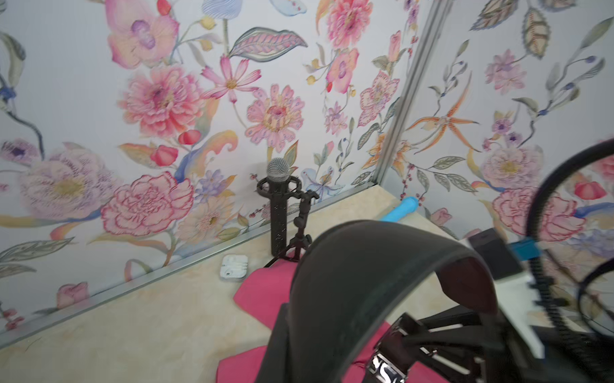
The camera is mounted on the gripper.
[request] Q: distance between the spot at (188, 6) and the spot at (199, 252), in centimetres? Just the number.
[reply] 45.8
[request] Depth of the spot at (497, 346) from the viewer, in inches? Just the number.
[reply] 8.2
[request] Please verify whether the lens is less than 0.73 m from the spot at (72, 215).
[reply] Yes
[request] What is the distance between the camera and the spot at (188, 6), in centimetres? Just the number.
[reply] 31.6
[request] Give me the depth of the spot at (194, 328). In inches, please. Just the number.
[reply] 16.2
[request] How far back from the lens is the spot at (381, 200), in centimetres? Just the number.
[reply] 81.7
